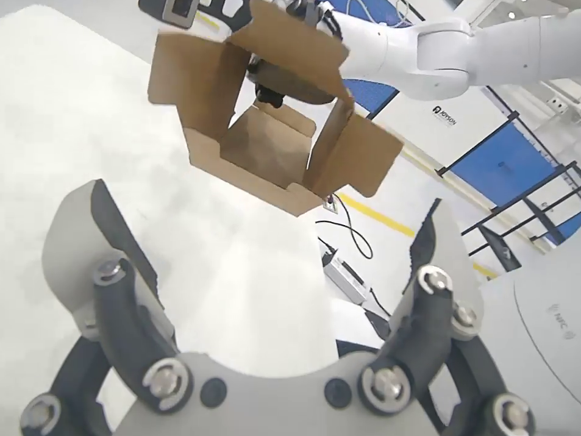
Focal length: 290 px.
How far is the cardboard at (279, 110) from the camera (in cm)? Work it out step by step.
Physical size ~ 12.8 cm
Edges: (157, 42), (388, 170)
Size in pixels = sqrt((388 - 157)**2 + (170 - 42)**2) = 264 px
Depth = focal length * physical size / size in pixels = 290 * 12.8 / 264 = 14.1 cm
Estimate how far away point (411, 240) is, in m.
2.210
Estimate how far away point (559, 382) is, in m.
0.285
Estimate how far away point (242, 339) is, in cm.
33.0
